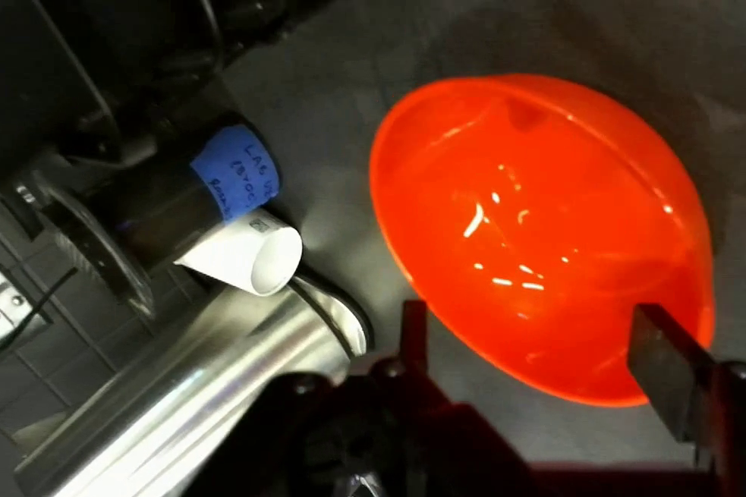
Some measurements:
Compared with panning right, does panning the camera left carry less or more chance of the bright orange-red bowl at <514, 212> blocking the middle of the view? less
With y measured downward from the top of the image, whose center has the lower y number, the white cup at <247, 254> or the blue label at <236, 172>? the blue label
